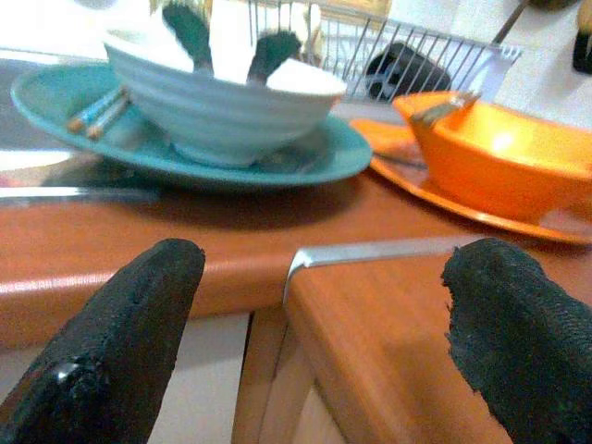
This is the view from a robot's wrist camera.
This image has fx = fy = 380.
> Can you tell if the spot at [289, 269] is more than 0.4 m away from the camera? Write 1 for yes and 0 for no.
0
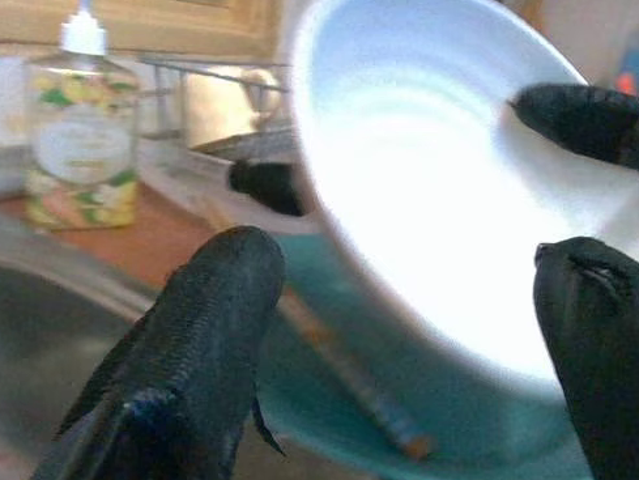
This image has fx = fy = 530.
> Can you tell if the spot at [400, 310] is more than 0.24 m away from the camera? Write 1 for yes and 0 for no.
0
